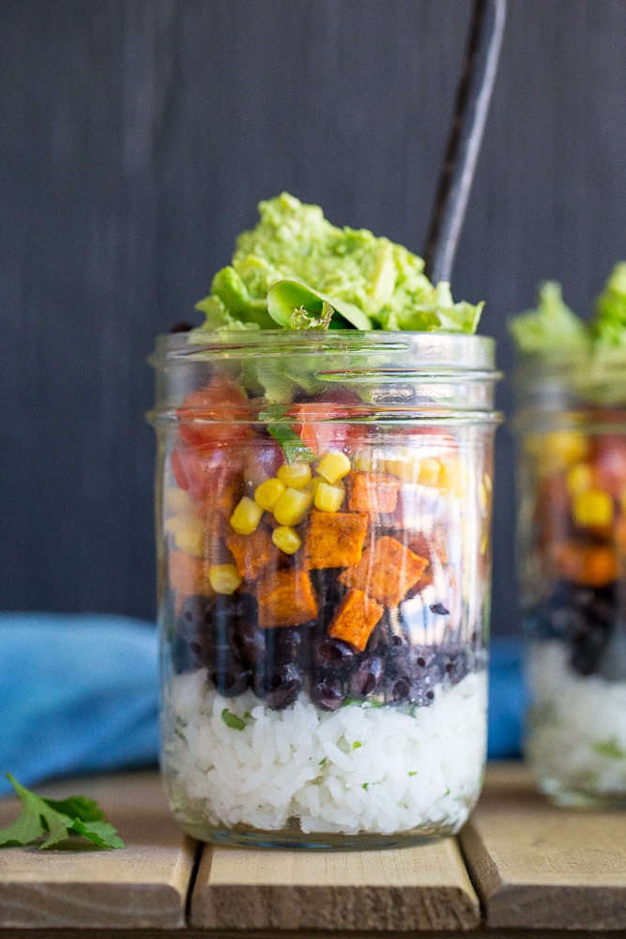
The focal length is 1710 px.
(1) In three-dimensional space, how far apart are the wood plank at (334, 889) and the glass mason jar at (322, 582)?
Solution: approximately 7.0 centimetres
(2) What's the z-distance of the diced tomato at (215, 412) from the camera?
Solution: approximately 41.5 centimetres
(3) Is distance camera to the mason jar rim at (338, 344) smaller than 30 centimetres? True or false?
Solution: false
